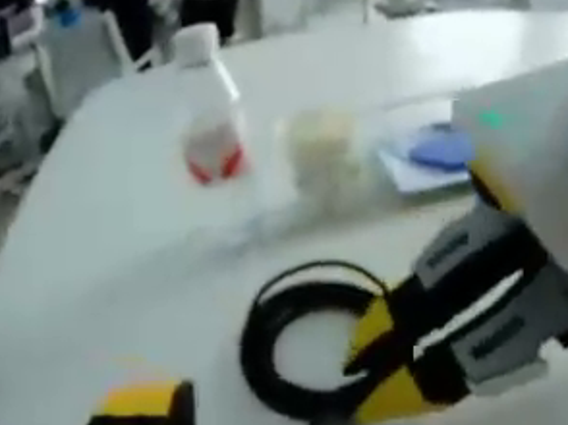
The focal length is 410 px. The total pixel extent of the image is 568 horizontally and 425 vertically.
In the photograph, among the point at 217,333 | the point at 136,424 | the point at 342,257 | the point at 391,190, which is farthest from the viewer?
the point at 391,190

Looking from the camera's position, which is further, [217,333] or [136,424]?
[217,333]

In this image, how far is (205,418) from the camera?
0.734ft

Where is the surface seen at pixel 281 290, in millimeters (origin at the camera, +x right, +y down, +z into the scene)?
(-3, 53, 282)

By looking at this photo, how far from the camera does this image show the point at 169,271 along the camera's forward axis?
0.340 m

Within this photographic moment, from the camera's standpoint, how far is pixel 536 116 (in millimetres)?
101

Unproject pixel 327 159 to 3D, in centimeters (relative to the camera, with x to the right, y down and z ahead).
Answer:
(3.3, -4.1, 31.4)

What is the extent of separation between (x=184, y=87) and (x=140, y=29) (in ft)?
8.232

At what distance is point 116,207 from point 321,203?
0.251 m

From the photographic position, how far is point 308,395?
0.215 metres

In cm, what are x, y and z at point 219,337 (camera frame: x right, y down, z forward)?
(-4.9, 8.3, 27.3)

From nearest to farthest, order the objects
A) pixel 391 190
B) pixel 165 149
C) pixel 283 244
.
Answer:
1. pixel 283 244
2. pixel 391 190
3. pixel 165 149

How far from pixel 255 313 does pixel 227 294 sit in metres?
0.044

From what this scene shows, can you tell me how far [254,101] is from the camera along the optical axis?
0.633 m

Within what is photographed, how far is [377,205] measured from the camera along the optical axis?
35.5 centimetres

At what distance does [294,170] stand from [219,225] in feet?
0.308

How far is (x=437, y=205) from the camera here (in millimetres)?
337

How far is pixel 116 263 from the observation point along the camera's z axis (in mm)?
364

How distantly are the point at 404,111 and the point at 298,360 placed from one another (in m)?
0.378

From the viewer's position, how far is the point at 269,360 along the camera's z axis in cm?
24.3

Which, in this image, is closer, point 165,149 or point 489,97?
point 489,97

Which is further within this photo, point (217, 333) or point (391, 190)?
point (391, 190)

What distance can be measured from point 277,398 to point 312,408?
0.073ft
